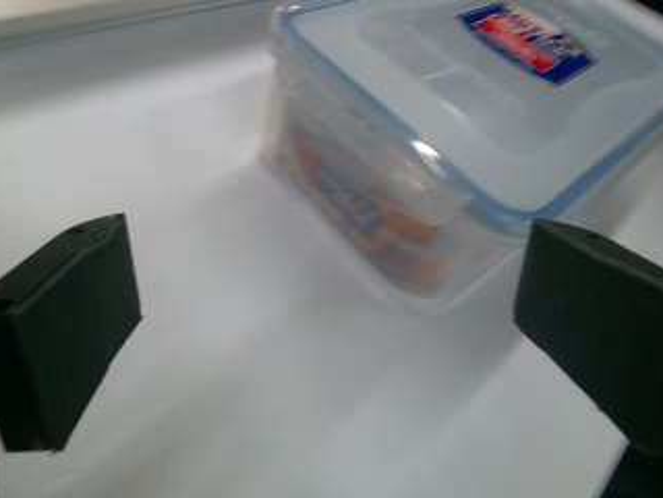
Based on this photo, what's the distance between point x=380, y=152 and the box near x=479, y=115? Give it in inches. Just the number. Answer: 1.4
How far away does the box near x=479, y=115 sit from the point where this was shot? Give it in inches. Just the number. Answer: 6.2
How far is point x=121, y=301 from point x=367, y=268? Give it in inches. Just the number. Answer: 4.7
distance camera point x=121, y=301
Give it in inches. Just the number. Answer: 3.5
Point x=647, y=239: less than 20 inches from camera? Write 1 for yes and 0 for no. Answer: 1
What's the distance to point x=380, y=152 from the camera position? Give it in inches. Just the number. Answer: 6.1
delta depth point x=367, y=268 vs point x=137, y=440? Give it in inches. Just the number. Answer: 2.5
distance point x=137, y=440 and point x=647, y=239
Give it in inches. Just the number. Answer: 10.7
